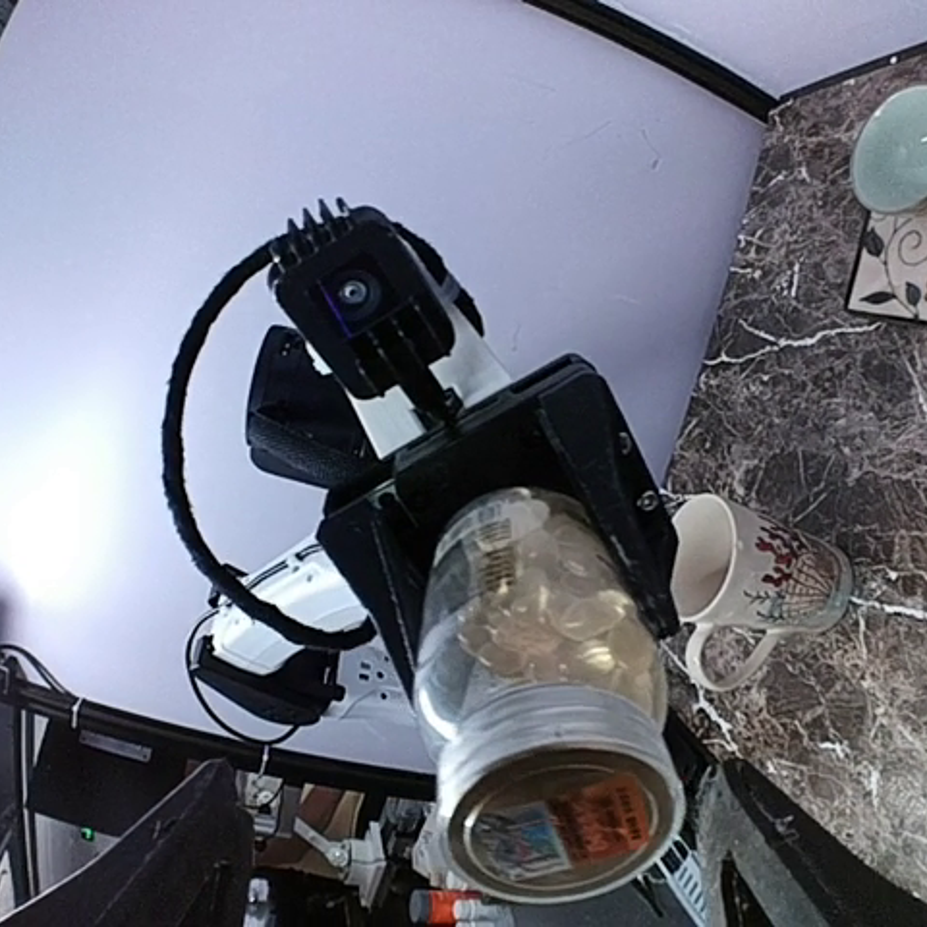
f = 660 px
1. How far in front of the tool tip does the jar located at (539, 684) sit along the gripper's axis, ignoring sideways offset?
1.5 cm or so.
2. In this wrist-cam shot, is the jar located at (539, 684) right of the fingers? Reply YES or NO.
YES
